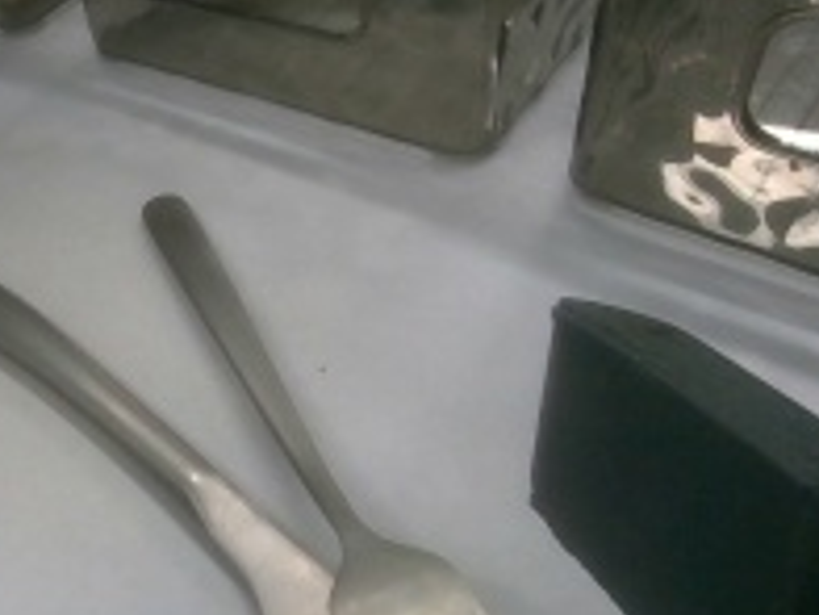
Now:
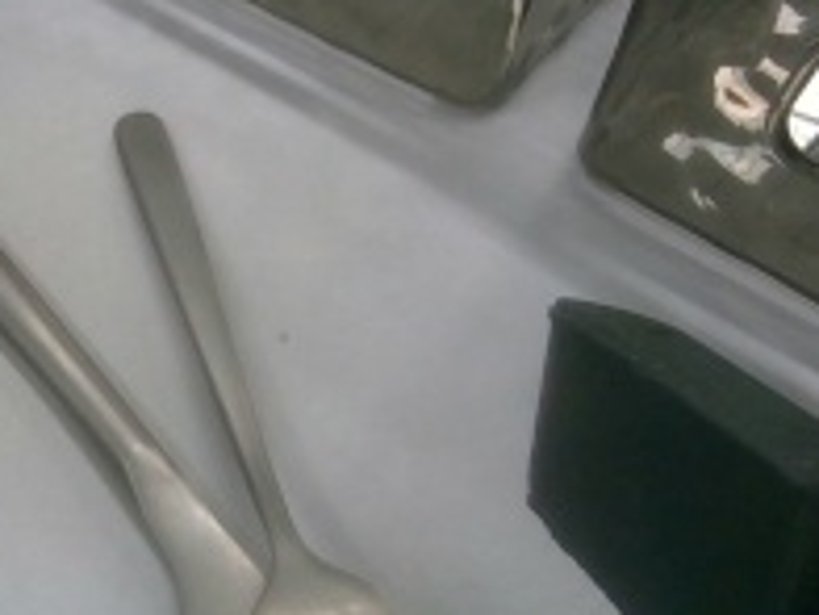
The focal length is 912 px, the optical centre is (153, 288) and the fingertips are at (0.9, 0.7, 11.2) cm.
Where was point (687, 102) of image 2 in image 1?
[660, 113]
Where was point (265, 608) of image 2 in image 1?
[341, 589]
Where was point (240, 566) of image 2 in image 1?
[311, 570]
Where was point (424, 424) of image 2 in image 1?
[463, 430]
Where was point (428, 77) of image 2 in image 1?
[423, 135]
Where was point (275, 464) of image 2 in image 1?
[332, 474]
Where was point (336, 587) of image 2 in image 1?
[408, 561]
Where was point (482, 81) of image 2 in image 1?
[473, 132]
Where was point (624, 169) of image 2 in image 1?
[615, 185]
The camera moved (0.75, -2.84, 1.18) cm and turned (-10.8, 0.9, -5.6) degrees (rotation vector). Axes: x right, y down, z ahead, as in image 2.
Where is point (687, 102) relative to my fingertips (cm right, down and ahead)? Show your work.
Same point in image 1: (660, 113)
Lens distortion: small
Without the rotation = (660, 113) rotated by (10.8, -0.9, 5.6) degrees = (690, -18)
Disparity in y = -18 − 102 = -120 px
Pixels from centre = -18 − 288 = -306 px
Depth = (focal length × move down − pixels from centre × move ahead) ÷ disparity = (912 × (-2.84) − (-306) × 1.18) ÷ (-120) = (-2590.08 − (-361.08)) ÷ (-120) = -2229 ÷ (-120) = 18.6 cm
Right of the camera = (x − centre x) × depth ÷ focal length = (687 − 153) × 18.6 ÷ 912 = 10.9 cm
Down from the camera = (y − centre y) × depth ÷ focal length = (102 − 288) × 18.6 ÷ 912 = -3.8 cm
From the fingertips = (right, down, depth) − fingertips = (10.9, -3.8, 18.6) − (0.9, 0.7, 11.2) = (10.0, -4.5, 7.4) cm
Is that point where the fingertips would close? no
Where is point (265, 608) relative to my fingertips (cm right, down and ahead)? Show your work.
Same point in image 1: (341, 589)
Lens distortion: small
Without the rotation = (341, 589) rotated by (10.8, -0.9, 5.6) degrees = (298, 422)
Disparity in y = 422 − 608 = -186 px
Pixels from centre = 422 − 288 = 134 px
Depth = (focal length × move down − pixels from centre × move ahead) ÷ disparity = (912 × (-2.84) − 134 × 1.18) ÷ (-186) = (-2590.08 − 158.12) ÷ (-186) = -2748.2 ÷ (-186) = 14.8 cm
Right of the camera = (x − centre x) × depth ÷ focal length = (265 − 153) × 14.8 ÷ 912 = 1.8 cm
Down from the camera = (y − centre y) × depth ÷ focal length = (608 − 288) × 14.8 ÷ 912 = 5.2 cm
From the fingertips = (right, down, depth) − fingertips = (1.8, 5.2, 14.8) − (0.9, 0.7, 11.2) = (0.9, 4.5, 3.6) cm
Is that point where the fingertips would close? no
